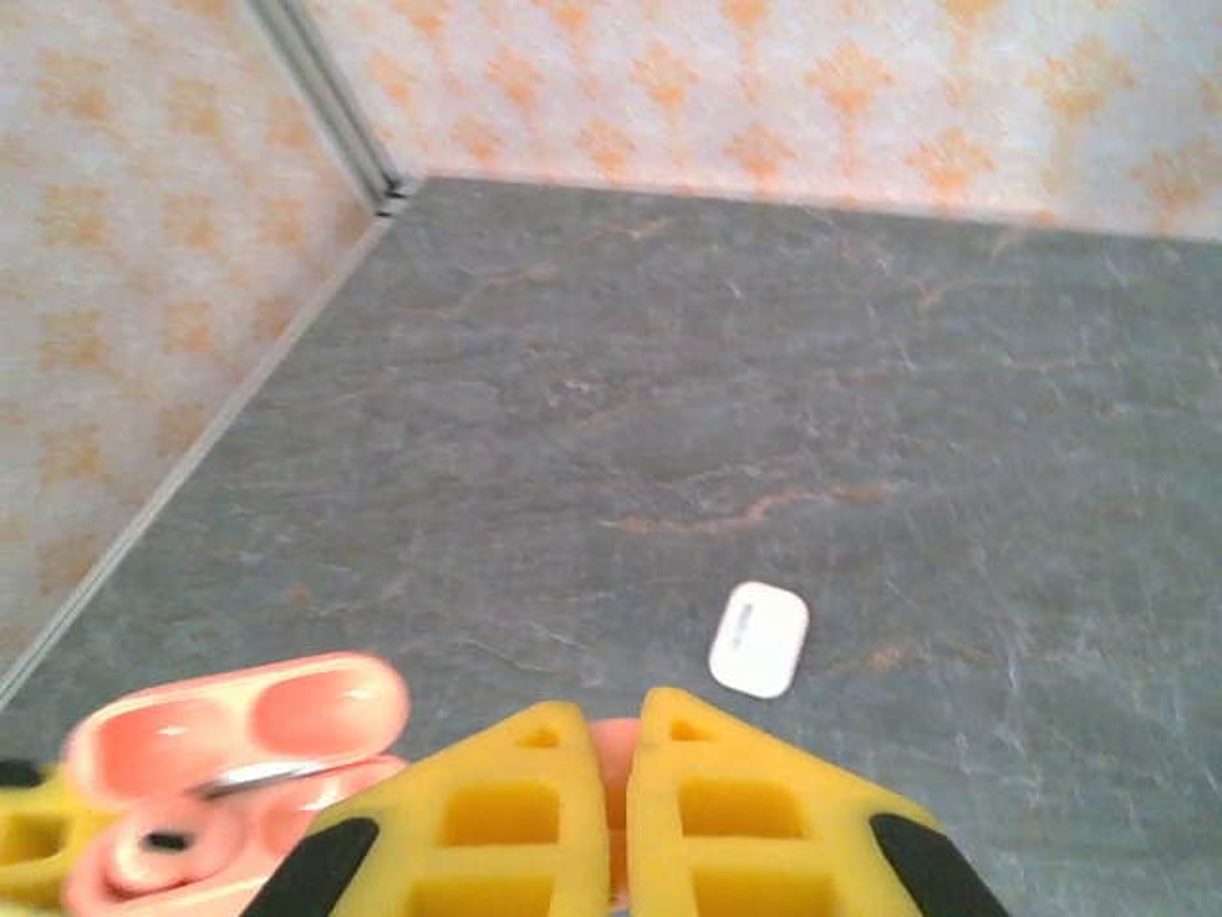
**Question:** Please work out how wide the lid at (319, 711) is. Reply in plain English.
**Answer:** About 0.019 metres.

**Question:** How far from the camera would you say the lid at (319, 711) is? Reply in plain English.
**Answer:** About 0.149 metres from the camera.

